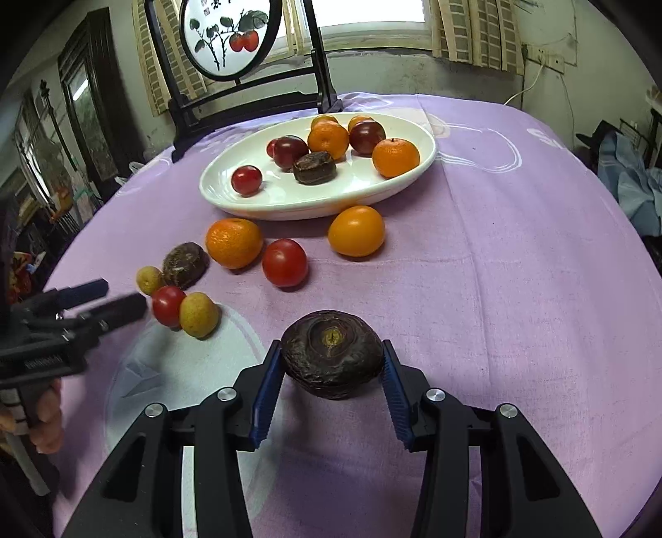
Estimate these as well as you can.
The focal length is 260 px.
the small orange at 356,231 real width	0.039 meters.
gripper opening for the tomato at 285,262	0.030 meters.
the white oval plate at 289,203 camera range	0.166 meters.
